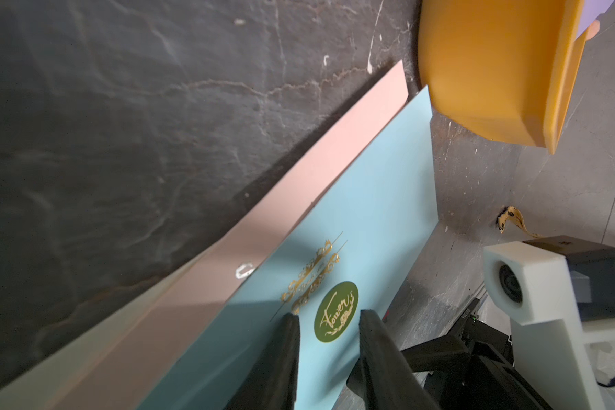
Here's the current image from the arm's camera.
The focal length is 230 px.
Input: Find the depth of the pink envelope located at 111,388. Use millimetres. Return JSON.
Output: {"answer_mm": 57}
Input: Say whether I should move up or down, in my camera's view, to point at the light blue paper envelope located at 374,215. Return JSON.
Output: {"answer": "up"}
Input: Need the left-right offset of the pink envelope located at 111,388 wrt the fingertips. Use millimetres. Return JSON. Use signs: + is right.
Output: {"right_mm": -54}
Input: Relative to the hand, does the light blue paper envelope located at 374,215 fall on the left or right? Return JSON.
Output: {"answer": "right"}
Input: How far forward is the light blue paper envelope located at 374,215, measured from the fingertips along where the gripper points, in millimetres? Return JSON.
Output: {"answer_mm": 47}
